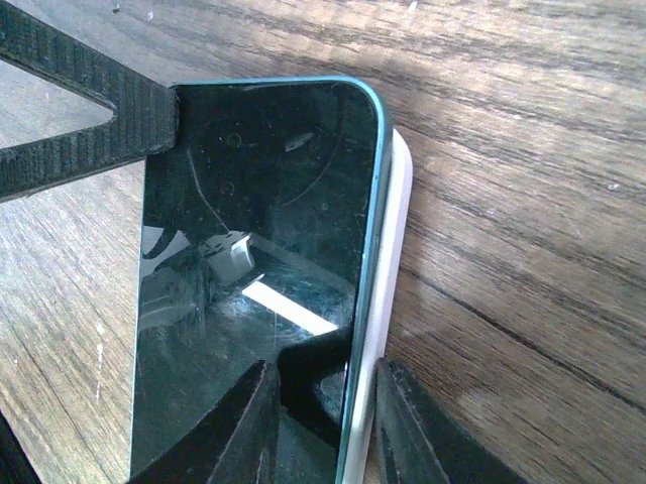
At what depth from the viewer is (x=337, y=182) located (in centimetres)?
8.7

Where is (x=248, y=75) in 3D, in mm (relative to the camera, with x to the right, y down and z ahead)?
(-23, -54, 126)

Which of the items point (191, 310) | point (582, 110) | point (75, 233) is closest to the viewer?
point (582, 110)

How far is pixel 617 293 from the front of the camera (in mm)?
75

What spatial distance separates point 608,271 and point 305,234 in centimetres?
6.2

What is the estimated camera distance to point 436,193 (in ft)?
0.308

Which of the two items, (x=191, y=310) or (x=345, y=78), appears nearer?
(x=345, y=78)

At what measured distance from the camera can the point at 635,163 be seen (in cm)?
7.4

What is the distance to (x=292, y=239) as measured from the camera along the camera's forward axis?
0.303ft

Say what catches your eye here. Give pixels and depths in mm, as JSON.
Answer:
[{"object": "white phone case", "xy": [390, 252], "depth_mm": 90}]

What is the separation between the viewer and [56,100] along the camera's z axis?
190 mm

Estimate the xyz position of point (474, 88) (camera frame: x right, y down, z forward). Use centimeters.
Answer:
(3.5, -3.5, 9.0)

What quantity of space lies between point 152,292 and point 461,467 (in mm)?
94

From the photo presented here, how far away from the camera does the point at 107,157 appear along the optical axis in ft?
0.314

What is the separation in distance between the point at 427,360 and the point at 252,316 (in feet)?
0.144

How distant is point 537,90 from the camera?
83mm

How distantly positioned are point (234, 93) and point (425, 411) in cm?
8.4
